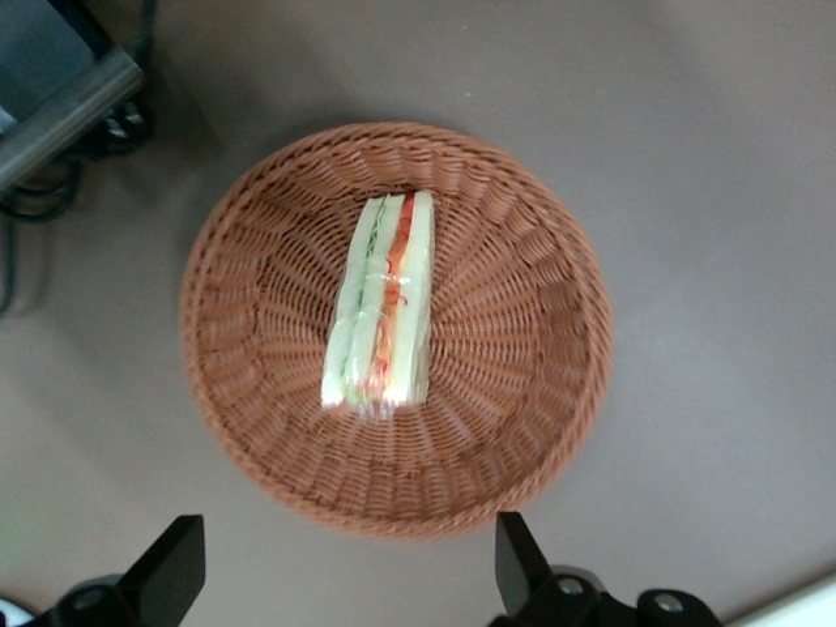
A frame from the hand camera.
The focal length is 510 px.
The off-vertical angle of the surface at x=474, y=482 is 44°.
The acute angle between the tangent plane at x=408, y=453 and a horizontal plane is 12°.
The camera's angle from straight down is 13°.
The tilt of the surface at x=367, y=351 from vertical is 56°.
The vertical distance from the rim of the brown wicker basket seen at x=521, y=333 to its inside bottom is 4.1 centimetres.
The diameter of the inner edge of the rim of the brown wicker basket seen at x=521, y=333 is 26.9 centimetres.
